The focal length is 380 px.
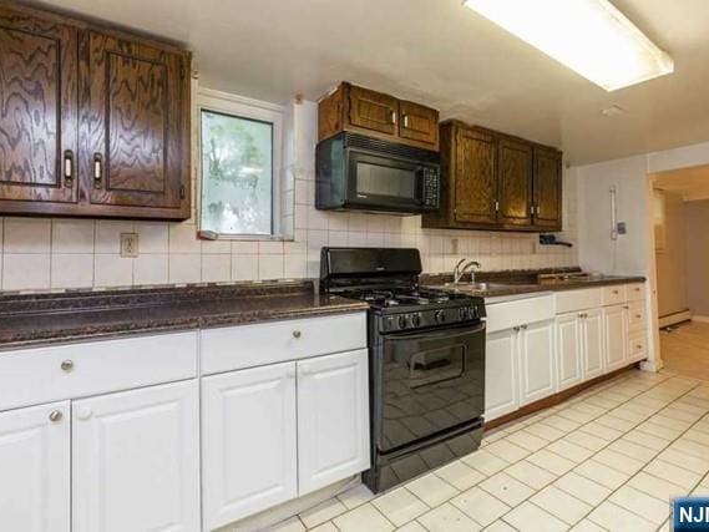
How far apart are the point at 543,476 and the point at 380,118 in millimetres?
2134

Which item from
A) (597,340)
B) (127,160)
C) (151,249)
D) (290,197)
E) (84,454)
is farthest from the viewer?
(597,340)

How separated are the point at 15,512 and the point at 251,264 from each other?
1356mm

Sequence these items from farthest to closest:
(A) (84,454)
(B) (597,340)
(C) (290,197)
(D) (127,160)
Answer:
(B) (597,340)
(C) (290,197)
(D) (127,160)
(A) (84,454)

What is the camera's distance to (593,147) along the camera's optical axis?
3.51 m

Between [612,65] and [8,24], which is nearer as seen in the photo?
[8,24]

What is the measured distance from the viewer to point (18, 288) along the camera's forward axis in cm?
161

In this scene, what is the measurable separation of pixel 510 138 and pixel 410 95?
1.25m

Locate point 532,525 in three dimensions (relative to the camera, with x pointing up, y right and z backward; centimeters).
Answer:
(-109, 75, -161)

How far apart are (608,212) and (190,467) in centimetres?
439

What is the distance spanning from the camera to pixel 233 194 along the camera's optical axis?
2.30m

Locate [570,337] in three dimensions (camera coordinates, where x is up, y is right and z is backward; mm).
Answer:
(-543, 1648, -2938)

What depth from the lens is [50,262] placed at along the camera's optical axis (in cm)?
168

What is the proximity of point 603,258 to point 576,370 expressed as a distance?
1.69m

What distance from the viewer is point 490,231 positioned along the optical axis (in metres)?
3.34

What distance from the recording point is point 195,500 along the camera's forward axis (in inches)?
55.7

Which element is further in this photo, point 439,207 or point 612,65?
point 439,207

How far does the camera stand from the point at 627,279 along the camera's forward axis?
11.5 feet

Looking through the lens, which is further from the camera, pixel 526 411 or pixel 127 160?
pixel 526 411

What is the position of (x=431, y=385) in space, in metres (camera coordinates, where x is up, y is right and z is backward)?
(-0.62, 0.40, -1.97)

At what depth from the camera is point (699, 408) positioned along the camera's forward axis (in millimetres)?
2796

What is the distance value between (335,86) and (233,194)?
87 cm

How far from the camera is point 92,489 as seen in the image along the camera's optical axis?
48.9 inches
